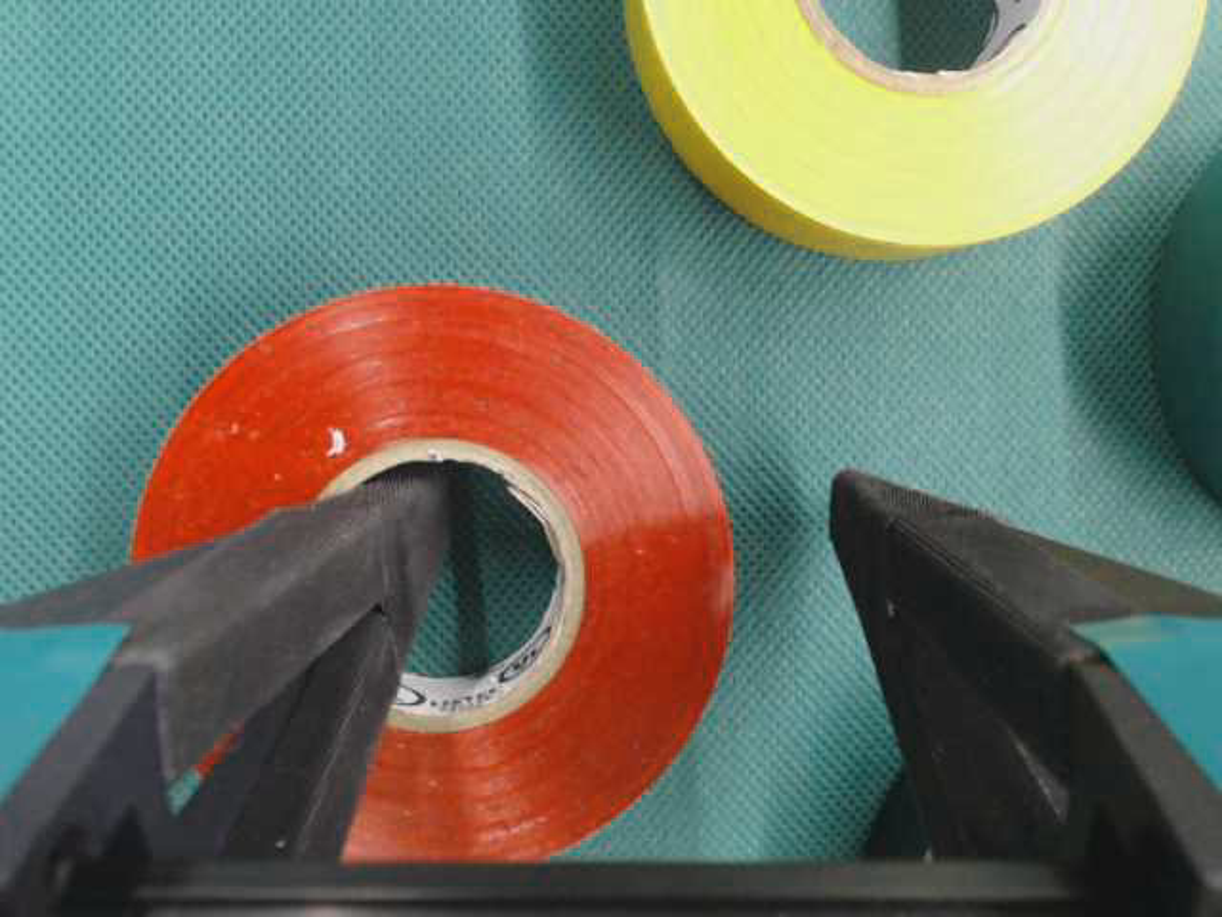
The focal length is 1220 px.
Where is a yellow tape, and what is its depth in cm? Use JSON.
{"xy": [764, 136], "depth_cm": 14.9}
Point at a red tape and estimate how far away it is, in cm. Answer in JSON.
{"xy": [611, 516], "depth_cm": 15.1}
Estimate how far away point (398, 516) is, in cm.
14.7
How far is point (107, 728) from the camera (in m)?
0.087
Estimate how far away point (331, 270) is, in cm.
16.4
